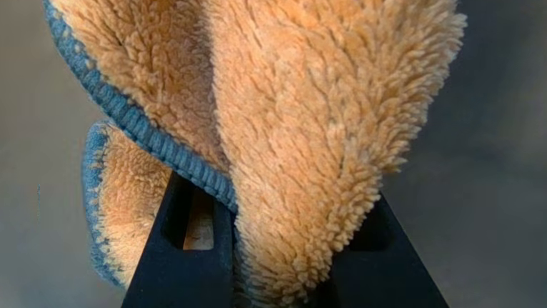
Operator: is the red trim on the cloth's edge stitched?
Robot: The trim is stitched, but it's blue, not red.
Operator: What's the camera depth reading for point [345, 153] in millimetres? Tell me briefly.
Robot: 71 mm.
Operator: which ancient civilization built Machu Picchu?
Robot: the Inca
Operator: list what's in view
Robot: fluffy cloth, black gripper jaws, grey surface
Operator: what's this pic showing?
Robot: A fluffy orange cloth with blue stitched edging is bunched up between black gripper jaws, over a blurry grey background.
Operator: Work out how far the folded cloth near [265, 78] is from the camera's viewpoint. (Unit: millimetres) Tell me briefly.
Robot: Estimated at 69 mm.
